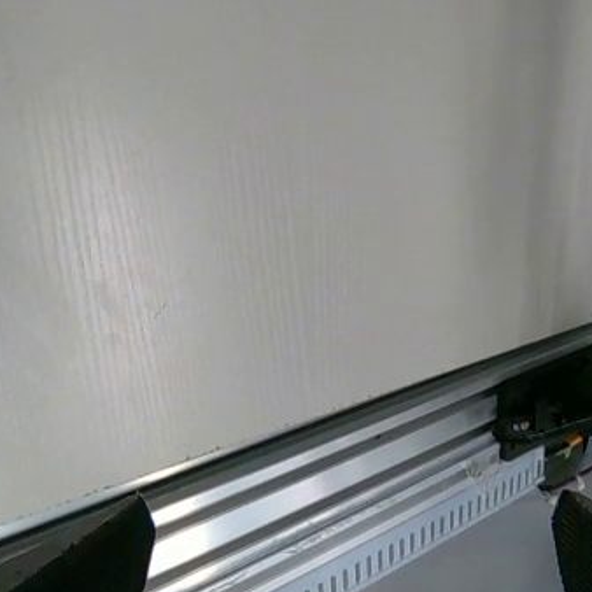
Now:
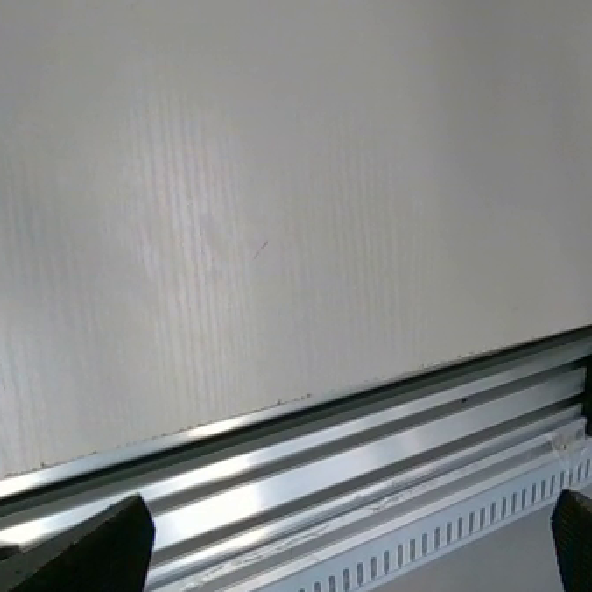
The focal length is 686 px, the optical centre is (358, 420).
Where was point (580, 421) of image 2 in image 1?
[493, 447]
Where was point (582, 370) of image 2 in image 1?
[493, 398]
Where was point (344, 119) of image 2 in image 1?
[239, 177]
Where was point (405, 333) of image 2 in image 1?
[314, 379]
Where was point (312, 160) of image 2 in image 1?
[209, 219]
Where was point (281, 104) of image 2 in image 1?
[172, 166]
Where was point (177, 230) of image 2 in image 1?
[70, 298]
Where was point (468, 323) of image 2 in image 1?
[377, 363]
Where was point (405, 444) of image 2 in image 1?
[320, 485]
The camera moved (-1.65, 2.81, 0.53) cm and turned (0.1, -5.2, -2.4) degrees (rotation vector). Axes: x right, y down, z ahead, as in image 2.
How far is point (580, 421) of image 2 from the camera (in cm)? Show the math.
Same point in image 1: (493, 447)
Lens distortion: small
With the camera's turn undone = (493, 447) rotated by (-0.1, 5.2, 2.4) degrees = (558, 456)
Parallax in y = 456 − 421 = 35 px
Pixels from centre = 456 − 420 = 36 px
Depth = (focal length × move down − pixels from centre × move ahead) ÷ parallax = (686 × 2.81 − 36 × 0.53) ÷ 35 = (1927.66 − 19.08) ÷ 35 = 1908.58 ÷ 35 = 54.5 cm
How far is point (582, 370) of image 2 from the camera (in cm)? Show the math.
Same point in image 1: (493, 398)
Lens distortion: small
With the camera's turn undone = (493, 398) rotated by (-0.1, 5.2, 2.4) degrees = (560, 406)
Parallax in y = 406 − 370 = 36 px
Pixels from centre = 406 − 420 = -14 px
Depth = (focal length × move down − pixels from centre × move ahead) ÷ parallax = (686 × 2.81 − (-14) × 0.53) ÷ 36 = (1927.66 − (-7.42)) ÷ 36 = 1935.08 ÷ 36 = 53.8 cm
